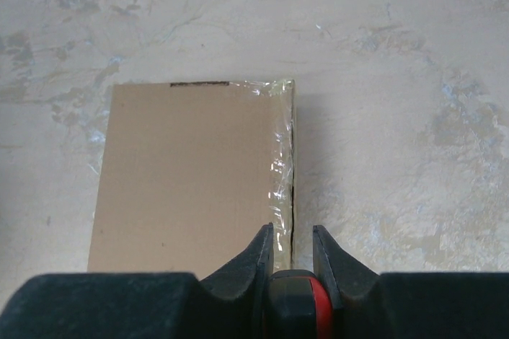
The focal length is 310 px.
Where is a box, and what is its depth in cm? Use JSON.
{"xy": [197, 177], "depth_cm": 28.6}
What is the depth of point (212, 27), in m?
0.39
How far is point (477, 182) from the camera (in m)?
0.34
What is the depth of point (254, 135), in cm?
29.1
